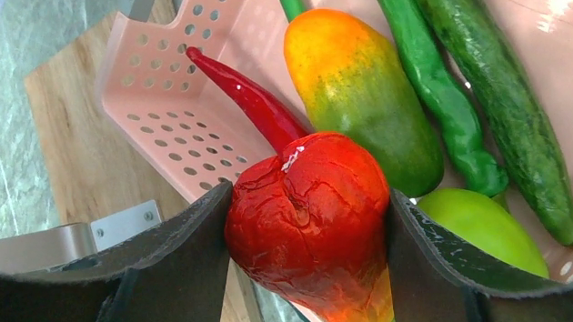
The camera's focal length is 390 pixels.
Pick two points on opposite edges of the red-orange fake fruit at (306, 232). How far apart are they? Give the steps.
True size ≈ 5.6 cm
Opposite edges: (304, 137), (309, 308)
Size in the image = sqrt((309 - 304)^2 + (308 - 137)^2) = 171 px
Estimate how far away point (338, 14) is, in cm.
21.7
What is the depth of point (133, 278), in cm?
6.3
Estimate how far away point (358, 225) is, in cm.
11.8
